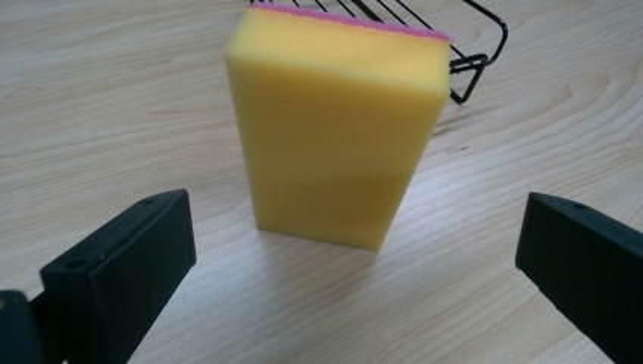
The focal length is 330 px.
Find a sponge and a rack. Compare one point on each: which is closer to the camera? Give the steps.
Sponge: at (338, 79), depth ≈ 10.1 cm
Rack: at (464, 64), depth ≈ 22.6 cm
Depths: 10.1 < 22.6
Closer: sponge
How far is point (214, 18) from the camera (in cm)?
30.7
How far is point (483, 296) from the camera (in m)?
0.172
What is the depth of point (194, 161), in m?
0.210
